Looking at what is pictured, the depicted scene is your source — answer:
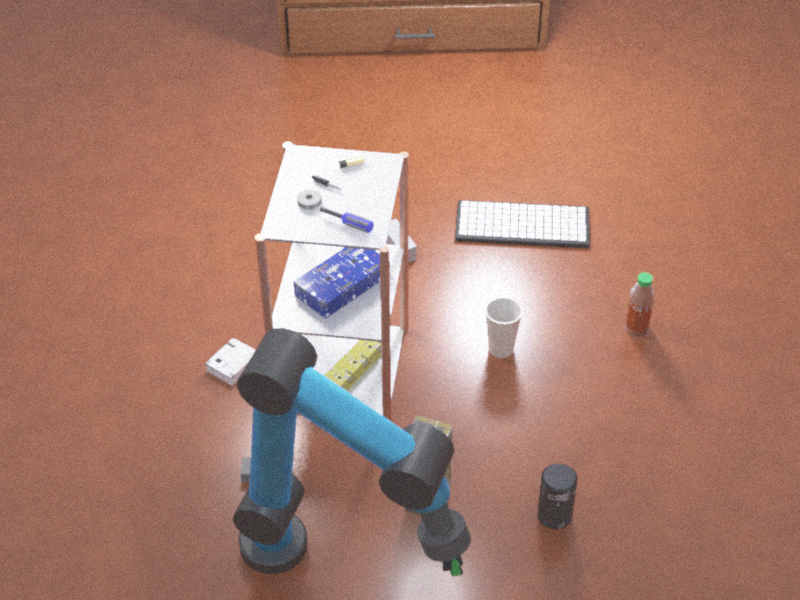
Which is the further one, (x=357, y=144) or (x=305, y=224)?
(x=357, y=144)

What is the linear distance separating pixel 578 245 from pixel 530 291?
17.8 centimetres

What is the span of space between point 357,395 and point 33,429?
64.7 centimetres

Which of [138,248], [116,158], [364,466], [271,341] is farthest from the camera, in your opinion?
[116,158]

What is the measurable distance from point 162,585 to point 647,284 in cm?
113.2

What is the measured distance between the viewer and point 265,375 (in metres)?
2.19

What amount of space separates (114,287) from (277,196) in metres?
0.67

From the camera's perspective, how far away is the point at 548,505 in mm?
2608

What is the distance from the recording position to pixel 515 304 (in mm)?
2918

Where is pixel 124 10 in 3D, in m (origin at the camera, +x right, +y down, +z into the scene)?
(-0.746, -0.784, 3.857)

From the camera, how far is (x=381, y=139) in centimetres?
346.5

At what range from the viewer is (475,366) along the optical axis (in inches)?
115.87

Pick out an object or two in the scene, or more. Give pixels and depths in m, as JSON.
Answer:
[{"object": "can", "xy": [557, 496], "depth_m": 2.579}, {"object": "gear", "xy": [309, 199], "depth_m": 2.571}]

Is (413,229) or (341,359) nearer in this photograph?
(341,359)

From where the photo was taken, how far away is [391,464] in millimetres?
2280

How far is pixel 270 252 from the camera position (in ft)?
10.45

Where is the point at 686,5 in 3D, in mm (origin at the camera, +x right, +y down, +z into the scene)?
(777, -799, 3865)

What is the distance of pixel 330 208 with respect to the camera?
2572 millimetres
